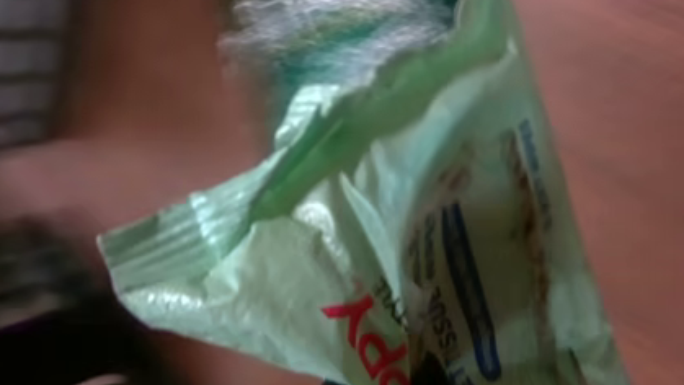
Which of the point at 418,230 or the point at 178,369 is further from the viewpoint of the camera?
the point at 178,369

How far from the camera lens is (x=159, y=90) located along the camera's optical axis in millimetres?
404

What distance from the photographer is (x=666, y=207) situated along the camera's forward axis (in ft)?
0.613

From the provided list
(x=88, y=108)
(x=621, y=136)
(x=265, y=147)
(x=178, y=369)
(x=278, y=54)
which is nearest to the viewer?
(x=621, y=136)

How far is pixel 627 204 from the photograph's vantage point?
196 millimetres

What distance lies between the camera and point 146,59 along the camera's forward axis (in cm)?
41.0

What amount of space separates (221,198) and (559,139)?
0.549ft

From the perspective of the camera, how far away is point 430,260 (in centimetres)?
9.4

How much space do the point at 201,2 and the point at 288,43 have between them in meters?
0.106

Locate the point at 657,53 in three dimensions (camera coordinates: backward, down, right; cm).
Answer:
(-18.2, -5.1, 11.5)

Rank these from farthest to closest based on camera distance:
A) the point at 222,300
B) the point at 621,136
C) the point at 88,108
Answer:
1. the point at 88,108
2. the point at 621,136
3. the point at 222,300

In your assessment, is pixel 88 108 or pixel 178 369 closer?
pixel 178 369

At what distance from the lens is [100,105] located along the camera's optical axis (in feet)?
1.532

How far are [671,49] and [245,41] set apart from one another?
23.8 centimetres

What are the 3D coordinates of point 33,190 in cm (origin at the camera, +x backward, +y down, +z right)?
(-59.2, -0.3, -32.6)

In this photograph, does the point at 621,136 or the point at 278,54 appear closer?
the point at 621,136

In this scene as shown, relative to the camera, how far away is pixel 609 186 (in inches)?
7.85

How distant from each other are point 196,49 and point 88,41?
0.441 ft

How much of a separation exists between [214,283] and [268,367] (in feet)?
0.977

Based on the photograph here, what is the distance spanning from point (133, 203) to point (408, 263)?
0.408 m

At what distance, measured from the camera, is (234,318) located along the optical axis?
8.0 cm

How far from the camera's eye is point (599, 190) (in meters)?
0.202

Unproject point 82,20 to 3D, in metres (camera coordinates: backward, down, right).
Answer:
(-0.427, -0.134, -0.201)
